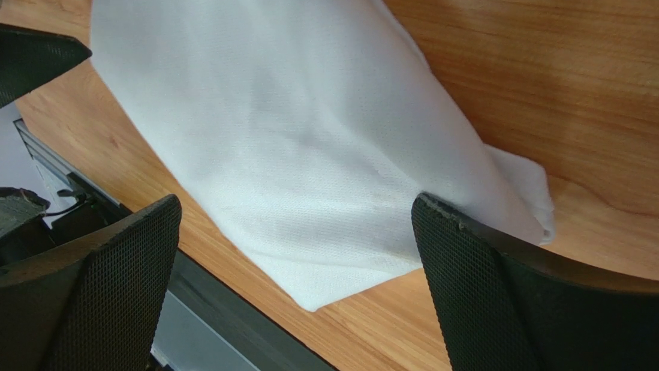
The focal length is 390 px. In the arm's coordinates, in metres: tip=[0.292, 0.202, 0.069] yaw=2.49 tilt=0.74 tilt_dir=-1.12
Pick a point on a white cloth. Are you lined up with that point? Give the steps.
White cloth: at (258, 60)
Going straight down, the gripper lands at: (338, 166)
Gap right in the image: about -0.046 m
Gap up in the image: about 0.038 m
Image right, in the arm's axes = (cos(yaw), sin(yaw)) = (cos(2.49), sin(2.49)) = (-0.795, 0.606)
Image up, in the arm's axes = (-sin(yaw), cos(yaw)) = (-0.606, -0.795)
Move = gap right * image right + gap up * image up = -0.046 * (-0.795, 0.606) + 0.038 * (-0.606, -0.795) = (0.014, -0.058) m
Target = tip + move = (0.292, 0.202) + (0.014, -0.058) = (0.306, 0.144) m
Length of the move = sqrt(0.014^2 + (-0.058)^2) = 0.060 m
Lined up (within 0.02 m)? 0.060 >= 0.02, so no
